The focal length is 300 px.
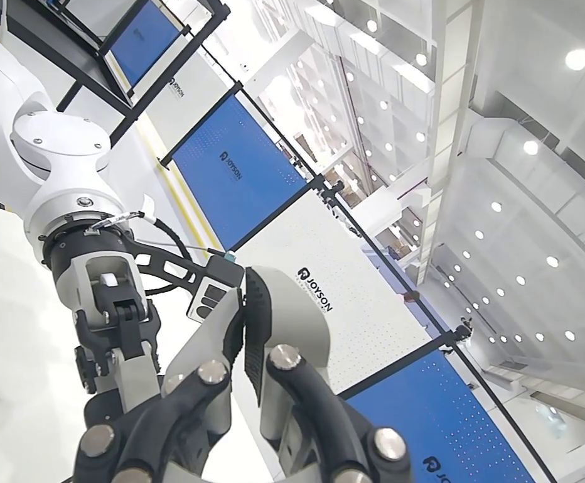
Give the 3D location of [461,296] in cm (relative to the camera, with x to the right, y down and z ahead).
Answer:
(320.0, 103.7, 615.1)

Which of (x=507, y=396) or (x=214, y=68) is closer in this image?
(x=214, y=68)

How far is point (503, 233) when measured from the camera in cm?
464.3

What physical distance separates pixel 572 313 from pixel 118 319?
5688 mm

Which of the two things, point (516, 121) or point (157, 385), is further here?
point (516, 121)

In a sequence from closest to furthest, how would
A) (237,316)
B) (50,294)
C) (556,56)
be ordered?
(237,316), (50,294), (556,56)

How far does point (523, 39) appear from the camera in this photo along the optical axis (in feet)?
9.82

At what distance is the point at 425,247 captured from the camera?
5.82 m

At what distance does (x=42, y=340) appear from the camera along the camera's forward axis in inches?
12.94

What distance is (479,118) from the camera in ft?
12.76

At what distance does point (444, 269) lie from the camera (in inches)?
244.02

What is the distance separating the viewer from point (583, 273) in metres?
3.75

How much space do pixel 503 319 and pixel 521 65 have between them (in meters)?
4.51

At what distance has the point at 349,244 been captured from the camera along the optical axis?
1713 millimetres

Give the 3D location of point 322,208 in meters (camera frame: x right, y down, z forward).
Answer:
(0.160, -0.192, 1.823)

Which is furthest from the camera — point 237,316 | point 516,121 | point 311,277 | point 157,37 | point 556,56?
point 516,121

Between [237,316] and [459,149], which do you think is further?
[459,149]

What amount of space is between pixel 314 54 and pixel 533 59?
3.19 meters

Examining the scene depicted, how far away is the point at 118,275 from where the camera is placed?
202 millimetres

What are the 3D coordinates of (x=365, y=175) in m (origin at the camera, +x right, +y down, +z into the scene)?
(1.352, -1.266, 6.109)

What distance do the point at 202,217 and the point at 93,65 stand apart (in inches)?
54.51

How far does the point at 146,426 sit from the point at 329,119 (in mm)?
6330

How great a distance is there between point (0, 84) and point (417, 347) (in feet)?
5.41
